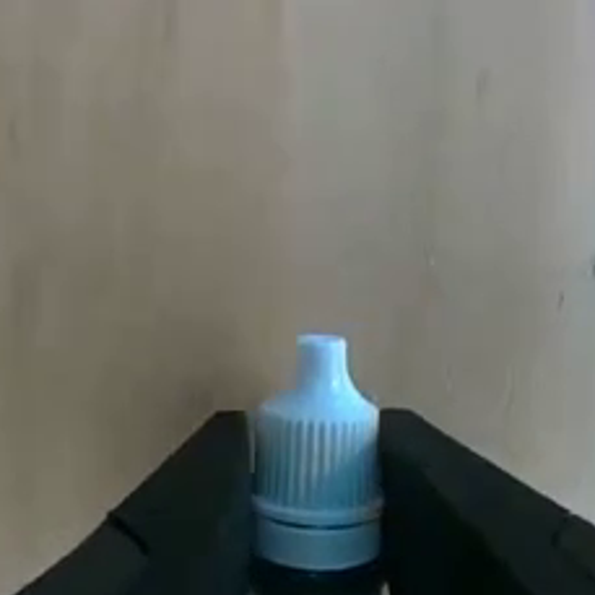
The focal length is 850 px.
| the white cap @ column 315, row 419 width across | 1.4 centimetres. |
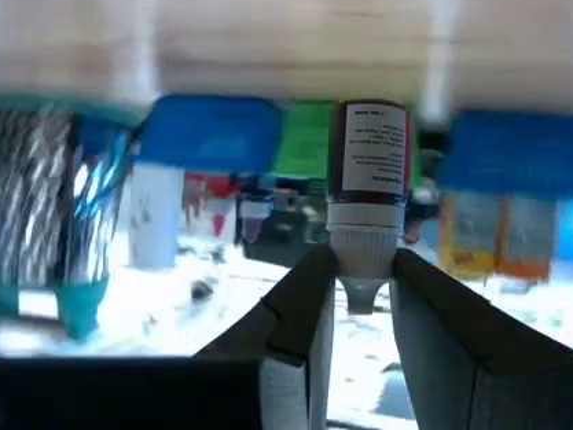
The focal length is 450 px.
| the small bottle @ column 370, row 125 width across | 1.7 centimetres. |
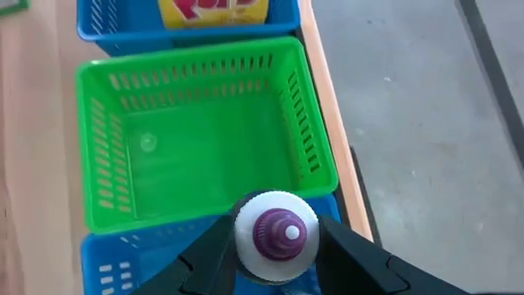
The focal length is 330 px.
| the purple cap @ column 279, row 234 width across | 1.5 centimetres. |
